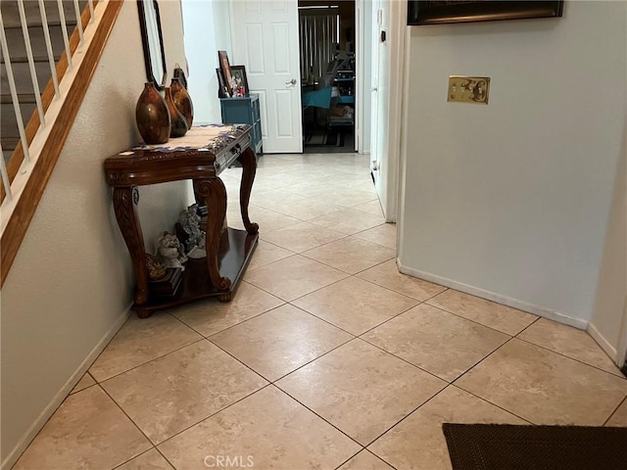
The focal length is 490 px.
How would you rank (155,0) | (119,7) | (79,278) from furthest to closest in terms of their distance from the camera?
(155,0)
(119,7)
(79,278)

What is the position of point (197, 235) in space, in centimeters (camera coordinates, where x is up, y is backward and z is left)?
(0, -304, 72)

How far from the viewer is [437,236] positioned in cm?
265

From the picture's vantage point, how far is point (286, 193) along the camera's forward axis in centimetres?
467

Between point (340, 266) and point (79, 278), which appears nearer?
point (79, 278)

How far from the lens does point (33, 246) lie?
5.55 ft

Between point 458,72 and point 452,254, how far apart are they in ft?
3.03

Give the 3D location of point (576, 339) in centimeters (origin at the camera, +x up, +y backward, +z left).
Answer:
(-46, -216, -116)

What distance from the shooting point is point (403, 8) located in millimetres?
3057

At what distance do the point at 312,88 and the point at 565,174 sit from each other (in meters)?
7.41

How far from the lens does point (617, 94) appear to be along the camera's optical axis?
1.91 metres

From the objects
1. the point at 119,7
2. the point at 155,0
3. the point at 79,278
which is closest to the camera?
the point at 79,278

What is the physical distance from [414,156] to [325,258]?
35.3 inches

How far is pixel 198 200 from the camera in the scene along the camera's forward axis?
3398 mm

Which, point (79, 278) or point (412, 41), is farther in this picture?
point (412, 41)

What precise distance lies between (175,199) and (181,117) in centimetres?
66

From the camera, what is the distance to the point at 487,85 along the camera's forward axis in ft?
7.35

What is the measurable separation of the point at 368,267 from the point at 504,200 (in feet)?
3.05

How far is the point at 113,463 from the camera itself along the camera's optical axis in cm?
156

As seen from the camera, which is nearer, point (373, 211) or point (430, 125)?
point (430, 125)

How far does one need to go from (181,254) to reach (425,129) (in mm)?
1531

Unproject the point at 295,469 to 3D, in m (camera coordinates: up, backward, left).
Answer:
(-0.73, -1.51, 0.06)

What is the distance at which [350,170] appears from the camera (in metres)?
5.55
